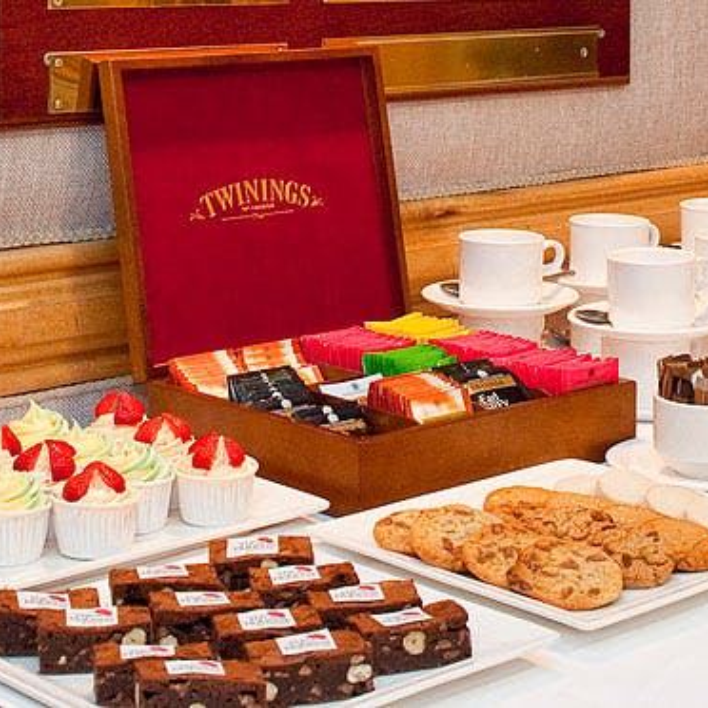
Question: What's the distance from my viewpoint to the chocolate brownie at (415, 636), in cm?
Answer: 183

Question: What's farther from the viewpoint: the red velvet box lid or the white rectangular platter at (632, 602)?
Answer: red velvet box lid

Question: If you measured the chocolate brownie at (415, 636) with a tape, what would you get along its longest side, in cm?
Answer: 6

